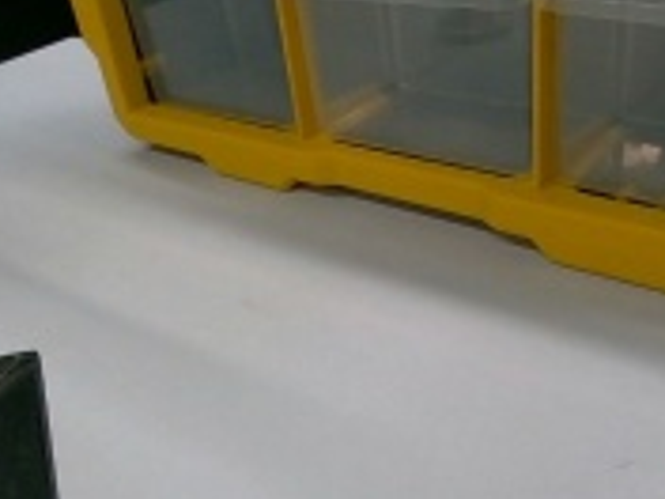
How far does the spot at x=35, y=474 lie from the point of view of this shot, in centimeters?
8.7

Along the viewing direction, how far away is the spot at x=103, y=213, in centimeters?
41.2

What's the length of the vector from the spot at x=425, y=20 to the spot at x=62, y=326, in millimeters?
183

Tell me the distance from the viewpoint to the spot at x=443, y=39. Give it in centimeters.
31.7

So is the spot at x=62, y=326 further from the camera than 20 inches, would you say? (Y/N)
N

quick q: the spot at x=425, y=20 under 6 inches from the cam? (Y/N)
N

